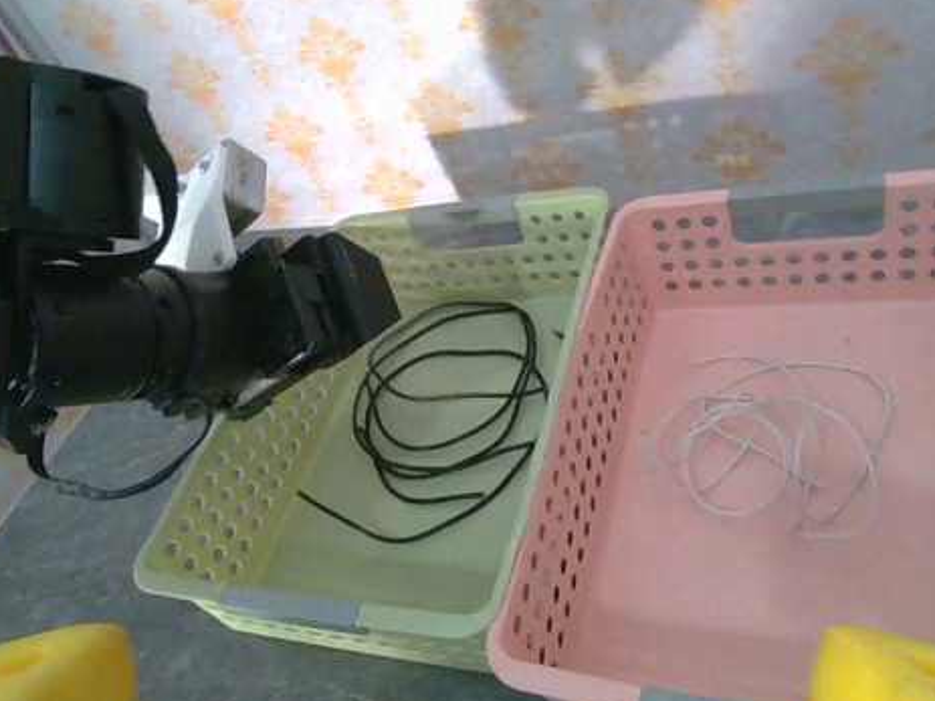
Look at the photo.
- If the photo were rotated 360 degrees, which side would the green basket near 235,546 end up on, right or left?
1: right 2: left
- 2
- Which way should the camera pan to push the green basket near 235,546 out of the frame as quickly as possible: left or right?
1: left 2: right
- 2
